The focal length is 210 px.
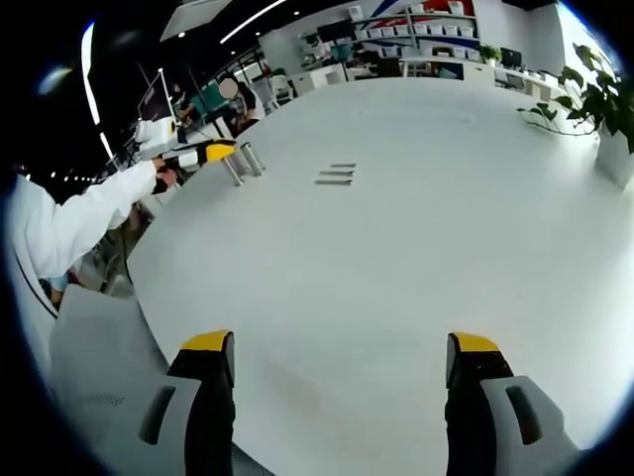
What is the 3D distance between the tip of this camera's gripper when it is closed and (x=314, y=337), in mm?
30

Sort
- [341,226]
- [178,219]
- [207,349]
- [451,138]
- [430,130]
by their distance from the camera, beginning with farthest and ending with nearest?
[178,219], [430,130], [451,138], [341,226], [207,349]

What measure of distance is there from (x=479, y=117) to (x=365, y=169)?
0.324m

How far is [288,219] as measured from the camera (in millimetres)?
244

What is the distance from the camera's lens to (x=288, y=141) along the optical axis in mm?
424

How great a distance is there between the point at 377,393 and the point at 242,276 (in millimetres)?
172

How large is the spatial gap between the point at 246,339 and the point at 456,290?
0.179 m

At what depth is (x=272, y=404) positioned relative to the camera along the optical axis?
0.391ft

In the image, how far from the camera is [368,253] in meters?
0.183

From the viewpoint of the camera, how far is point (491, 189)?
0.605 ft

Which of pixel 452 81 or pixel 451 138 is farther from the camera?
pixel 452 81

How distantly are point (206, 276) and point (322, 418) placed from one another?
0.676ft

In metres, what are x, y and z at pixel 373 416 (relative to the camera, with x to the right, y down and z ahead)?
(0.028, 0.112, 0.100)

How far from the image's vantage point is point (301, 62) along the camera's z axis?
3673 millimetres

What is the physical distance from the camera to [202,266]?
241 mm

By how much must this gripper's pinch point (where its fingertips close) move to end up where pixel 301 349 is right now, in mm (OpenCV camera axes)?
(-26, 19, 19)

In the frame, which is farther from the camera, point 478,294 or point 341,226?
point 341,226

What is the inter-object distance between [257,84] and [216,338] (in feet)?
10.294

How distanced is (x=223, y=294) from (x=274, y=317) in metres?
0.076

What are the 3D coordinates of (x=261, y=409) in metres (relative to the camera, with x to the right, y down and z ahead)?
(-0.053, 0.128, 0.118)

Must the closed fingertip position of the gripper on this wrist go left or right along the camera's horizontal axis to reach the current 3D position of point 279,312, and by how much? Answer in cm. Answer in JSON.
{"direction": "left", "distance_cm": 4.7}

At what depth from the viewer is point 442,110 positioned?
0.352 meters

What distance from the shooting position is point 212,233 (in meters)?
0.281

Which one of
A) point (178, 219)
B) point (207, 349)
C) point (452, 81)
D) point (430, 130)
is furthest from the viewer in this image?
point (452, 81)

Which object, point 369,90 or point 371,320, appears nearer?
point 371,320

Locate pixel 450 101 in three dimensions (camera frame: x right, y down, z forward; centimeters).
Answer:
(31.1, -36.5, 38.9)

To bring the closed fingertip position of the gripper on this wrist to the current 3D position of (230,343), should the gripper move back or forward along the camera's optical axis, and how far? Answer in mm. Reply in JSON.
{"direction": "back", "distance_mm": 34}
